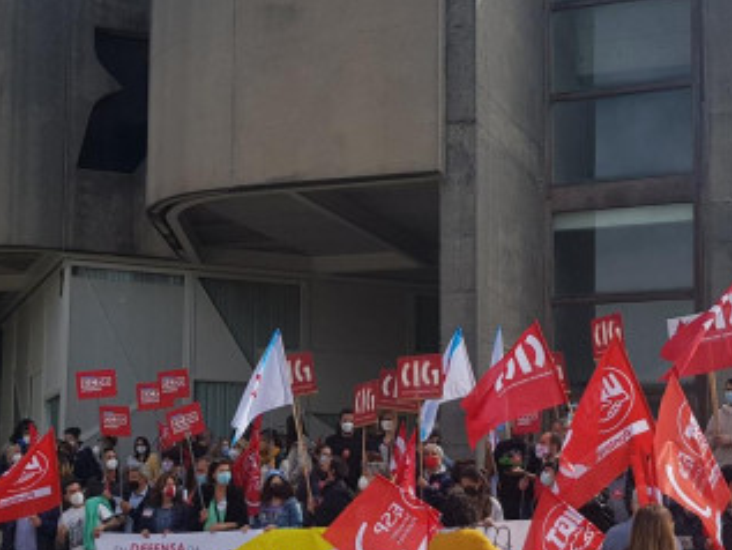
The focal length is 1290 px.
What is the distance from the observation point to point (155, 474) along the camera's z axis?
14782 millimetres

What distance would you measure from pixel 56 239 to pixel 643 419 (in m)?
13.5

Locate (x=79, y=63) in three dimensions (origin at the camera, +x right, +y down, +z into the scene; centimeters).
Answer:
(-467, -342, 2153)

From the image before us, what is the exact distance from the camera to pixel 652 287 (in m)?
18.8

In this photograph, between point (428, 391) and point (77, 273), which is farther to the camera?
point (77, 273)

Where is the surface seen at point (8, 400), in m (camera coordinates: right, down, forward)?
(-7.04, 2.49, 25.35)

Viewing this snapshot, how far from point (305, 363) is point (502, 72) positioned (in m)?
5.37

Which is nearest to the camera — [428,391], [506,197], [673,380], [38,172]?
[673,380]

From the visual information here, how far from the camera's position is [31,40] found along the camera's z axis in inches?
842

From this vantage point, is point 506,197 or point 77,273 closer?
point 506,197

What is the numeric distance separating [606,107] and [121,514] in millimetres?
10085

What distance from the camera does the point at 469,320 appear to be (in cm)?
1645

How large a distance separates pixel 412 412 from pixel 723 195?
19.9 ft

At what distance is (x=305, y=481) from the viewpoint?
568 inches

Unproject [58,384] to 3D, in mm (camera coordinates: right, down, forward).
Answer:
(-4982, 1794, 20920)

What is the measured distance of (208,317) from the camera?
72.5ft

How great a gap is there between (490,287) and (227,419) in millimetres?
6922

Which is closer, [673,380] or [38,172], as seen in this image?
[673,380]

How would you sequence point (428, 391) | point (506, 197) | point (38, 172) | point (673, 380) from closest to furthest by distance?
point (673, 380)
point (428, 391)
point (506, 197)
point (38, 172)

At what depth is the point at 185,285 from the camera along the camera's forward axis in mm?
21998

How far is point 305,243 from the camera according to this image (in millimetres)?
21299

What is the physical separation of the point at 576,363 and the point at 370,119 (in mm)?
4934

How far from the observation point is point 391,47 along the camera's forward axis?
676 inches
